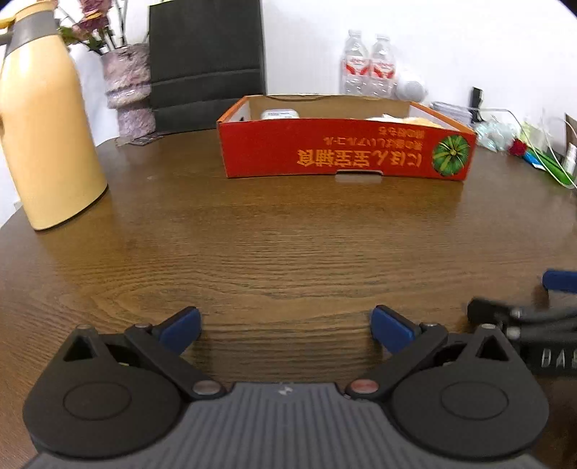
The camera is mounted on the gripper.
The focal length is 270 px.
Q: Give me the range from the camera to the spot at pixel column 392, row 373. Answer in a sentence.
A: The spot at pixel column 392, row 373 appears at a camera distance of 0.065 m.
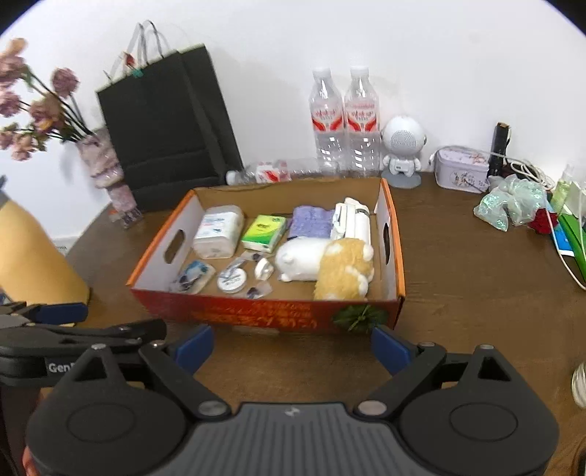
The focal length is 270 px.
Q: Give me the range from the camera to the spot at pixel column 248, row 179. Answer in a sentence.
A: The spot at pixel column 248, row 179 appears at a camera distance of 0.500 m.
